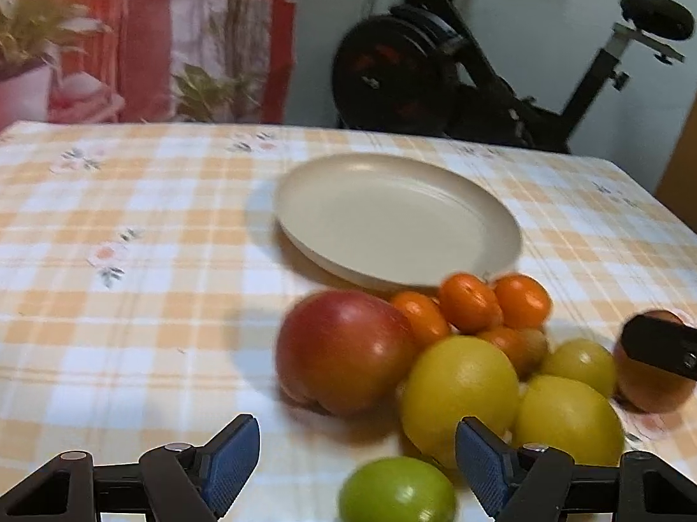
Edge to edge, the big red apple seen at 345,348 spans 62 millimetres.
The yellow fruit seen at 462,377 has a depth from the camera of 208 millimetres.
Between the plate seen at 384,221 and the black exercise bike seen at 398,63, the more distant from the lens is the black exercise bike.
